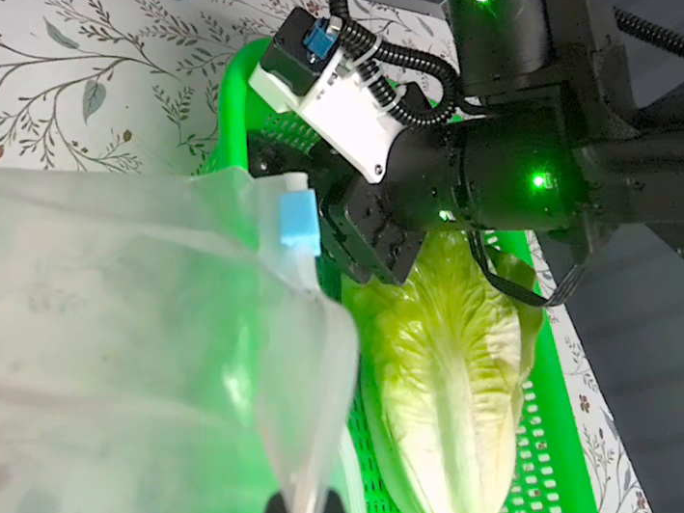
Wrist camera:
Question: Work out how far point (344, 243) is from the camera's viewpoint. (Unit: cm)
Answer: 37.8

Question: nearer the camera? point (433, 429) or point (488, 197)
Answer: point (488, 197)

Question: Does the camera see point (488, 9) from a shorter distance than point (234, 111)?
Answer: Yes

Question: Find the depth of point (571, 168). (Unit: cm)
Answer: 29.4

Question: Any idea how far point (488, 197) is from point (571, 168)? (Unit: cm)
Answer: 4.4

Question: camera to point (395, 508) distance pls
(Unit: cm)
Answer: 46.8

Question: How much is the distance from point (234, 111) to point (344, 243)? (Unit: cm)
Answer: 9.5

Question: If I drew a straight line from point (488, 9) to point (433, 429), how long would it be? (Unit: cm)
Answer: 23.9

